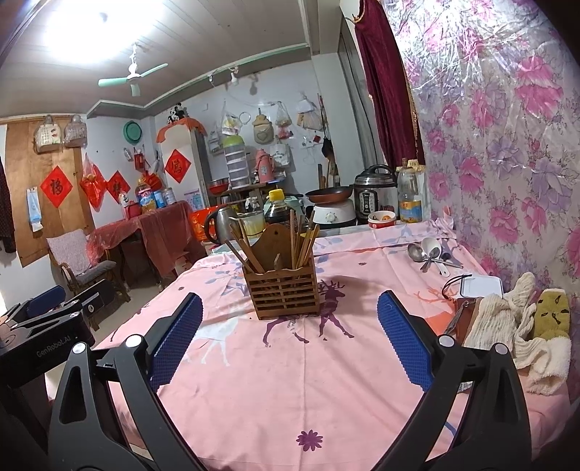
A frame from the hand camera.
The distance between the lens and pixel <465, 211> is 526 mm.
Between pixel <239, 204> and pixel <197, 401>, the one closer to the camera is pixel <197, 401>.
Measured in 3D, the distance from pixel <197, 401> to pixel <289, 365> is 173 mm.
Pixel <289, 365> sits 329 mm from the camera.
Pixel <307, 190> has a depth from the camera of 2709 mm.
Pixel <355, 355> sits 317 mm from the camera.
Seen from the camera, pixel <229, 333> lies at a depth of 437 mm.
